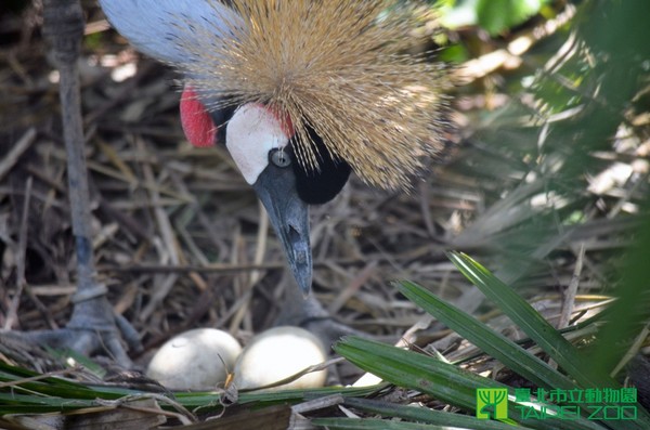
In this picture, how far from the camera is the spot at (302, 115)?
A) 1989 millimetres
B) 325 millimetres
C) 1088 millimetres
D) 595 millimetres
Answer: C) 1088 millimetres
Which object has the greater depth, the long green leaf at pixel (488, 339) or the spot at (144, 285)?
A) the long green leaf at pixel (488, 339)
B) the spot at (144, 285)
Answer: B) the spot at (144, 285)
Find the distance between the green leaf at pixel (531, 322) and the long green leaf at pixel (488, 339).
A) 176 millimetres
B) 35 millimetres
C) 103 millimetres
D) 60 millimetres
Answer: B) 35 millimetres
